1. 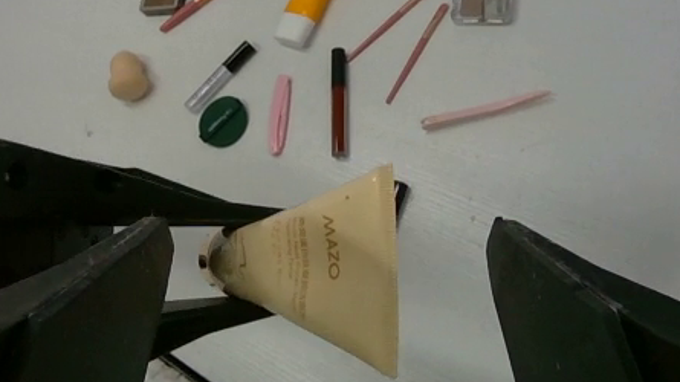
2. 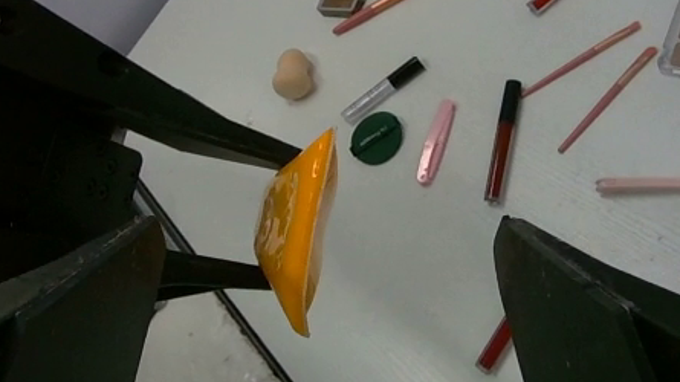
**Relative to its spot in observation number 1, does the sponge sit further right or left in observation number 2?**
right

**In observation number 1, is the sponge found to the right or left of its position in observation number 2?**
left

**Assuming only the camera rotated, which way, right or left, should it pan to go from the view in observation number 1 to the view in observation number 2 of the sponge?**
left

